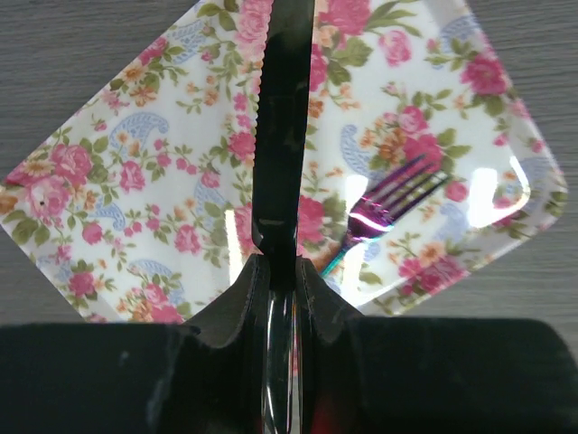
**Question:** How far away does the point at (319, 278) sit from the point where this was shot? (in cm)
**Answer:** 11.2 centimeters

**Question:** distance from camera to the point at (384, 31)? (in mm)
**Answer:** 195 millimeters

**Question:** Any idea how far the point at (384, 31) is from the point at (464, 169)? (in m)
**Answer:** 0.092 meters

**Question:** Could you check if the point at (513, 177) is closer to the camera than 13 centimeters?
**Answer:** No

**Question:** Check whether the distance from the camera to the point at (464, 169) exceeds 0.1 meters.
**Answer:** Yes

